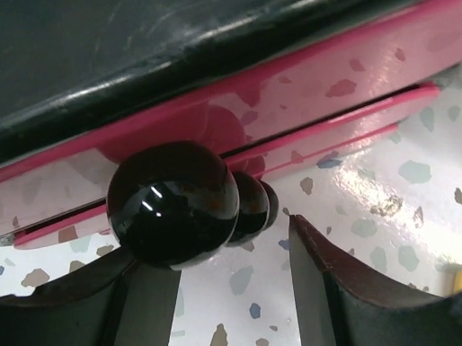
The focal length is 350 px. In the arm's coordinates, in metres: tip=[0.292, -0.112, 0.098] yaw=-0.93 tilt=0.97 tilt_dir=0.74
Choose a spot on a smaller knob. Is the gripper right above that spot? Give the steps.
Smaller knob: at (253, 201)
Spot straight below the gripper: (235, 226)
Offset right in the image ≈ 0.010 m
Offset up in the image ≈ 0.010 m
Image right, in the arm's axes = (cos(yaw), sin(yaw)) = (cos(-0.93), sin(-0.93)) = (0.598, -0.802)
Image up, in the arm's axes = (-sin(yaw), cos(yaw)) = (0.802, 0.598)
Move = offset right * image right + offset up * image up = 0.010 * (0.598, -0.802) + 0.010 * (0.802, 0.598) = (0.014, -0.002) m
Goal = tip + move = (0.292, -0.112) + (0.014, -0.002) = (0.306, -0.114) m
Distance to move = sqrt(0.014^2 + (-0.002)^2) = 0.014 m
Lined up (within 0.02 m)? 0.014 < 0.02, so yes
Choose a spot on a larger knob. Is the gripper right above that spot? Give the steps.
Larger knob: at (172, 195)
Spot straight below the gripper: (235, 226)
Offset right in the image ≈ 0.002 m
Offset up in the image ≈ 0.010 m
Image right, in the arm's axes = (cos(yaw), sin(yaw)) = (cos(-0.93), sin(-0.93)) = (0.598, -0.802)
Image up, in the arm's axes = (-sin(yaw), cos(yaw)) = (0.802, 0.598)
Move = offset right * image right + offset up * image up = 0.002 * (0.598, -0.802) + 0.010 * (0.802, 0.598) = (0.009, 0.004) m
Goal = tip + move = (0.292, -0.112) + (0.009, 0.004) = (0.301, -0.108) m
Distance to move = sqrt(0.009^2 + 0.004^2) = 0.010 m
Lined up (within 0.02 m)? 0.010 < 0.02, so yes
